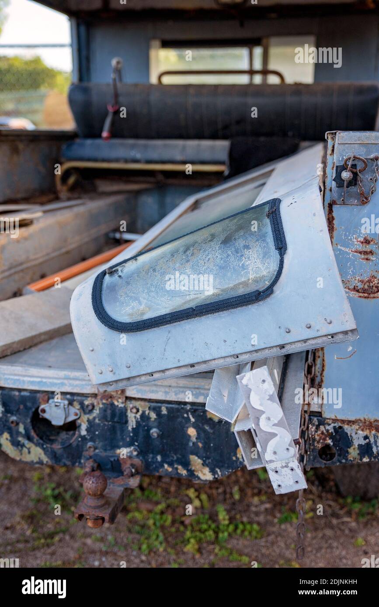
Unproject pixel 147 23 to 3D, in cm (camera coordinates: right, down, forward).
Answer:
(-34, -226, 446)

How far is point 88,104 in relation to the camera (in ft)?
13.2

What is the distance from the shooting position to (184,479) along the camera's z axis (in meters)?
2.95

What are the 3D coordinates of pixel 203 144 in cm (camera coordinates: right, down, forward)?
(10, -113, 392)

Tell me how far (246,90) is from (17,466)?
9.27 ft

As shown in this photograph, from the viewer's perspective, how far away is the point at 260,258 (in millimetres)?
1433

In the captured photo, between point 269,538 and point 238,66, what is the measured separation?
387cm

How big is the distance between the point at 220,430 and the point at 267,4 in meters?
3.45

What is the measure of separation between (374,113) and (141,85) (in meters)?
1.63

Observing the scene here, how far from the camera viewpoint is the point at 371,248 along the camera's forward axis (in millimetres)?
1588

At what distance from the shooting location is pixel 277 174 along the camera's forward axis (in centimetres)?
256

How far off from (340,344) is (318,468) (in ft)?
5.04

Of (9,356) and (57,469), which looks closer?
(9,356)

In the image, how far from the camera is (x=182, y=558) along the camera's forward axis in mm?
2342

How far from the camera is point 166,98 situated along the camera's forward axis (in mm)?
3887

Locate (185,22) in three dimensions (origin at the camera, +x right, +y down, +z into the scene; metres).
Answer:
(-0.03, -2.28, 4.46)

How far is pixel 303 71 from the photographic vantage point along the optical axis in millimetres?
4656

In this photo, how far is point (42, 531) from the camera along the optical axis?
2.49 m

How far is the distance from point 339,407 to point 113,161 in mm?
2810

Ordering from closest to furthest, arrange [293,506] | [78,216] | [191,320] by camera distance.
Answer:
[191,320] < [293,506] < [78,216]
